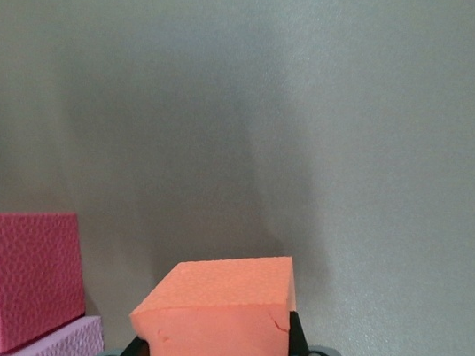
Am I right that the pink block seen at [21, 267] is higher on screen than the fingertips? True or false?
True.
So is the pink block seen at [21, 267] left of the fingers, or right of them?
It's left for the pink block seen at [21, 267].
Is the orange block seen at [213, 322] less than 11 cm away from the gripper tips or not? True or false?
true
